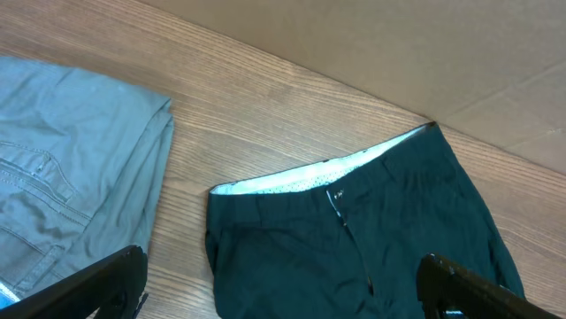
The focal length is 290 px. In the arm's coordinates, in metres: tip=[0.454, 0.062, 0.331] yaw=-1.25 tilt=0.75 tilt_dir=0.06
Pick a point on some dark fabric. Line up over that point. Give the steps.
Dark fabric: at (295, 262)
Going straight down, the gripper lands at: (229, 244)
Offset right in the image ≈ 0.096 m
Offset up in the image ≈ -0.026 m
Image right, in the arm's axes = (cos(yaw), sin(yaw)) = (cos(-1.25), sin(-1.25)) = (0.315, -0.949)
Image up, in the arm's axes = (-sin(yaw), cos(yaw)) = (0.949, 0.315)
Move = offset right * image right + offset up * image up = 0.096 * (0.315, -0.949) + (-0.026) * (0.949, 0.315) = (0.006, -0.099) m
Target = tip + move = (0.454, 0.062) + (0.006, -0.099) = (0.460, -0.037) m
Length of the move = sqrt(0.006^2 + (-0.099)^2) = 0.099 m
Lined up to begin with (within 0.02 m)? 0.099 >= 0.02, so no
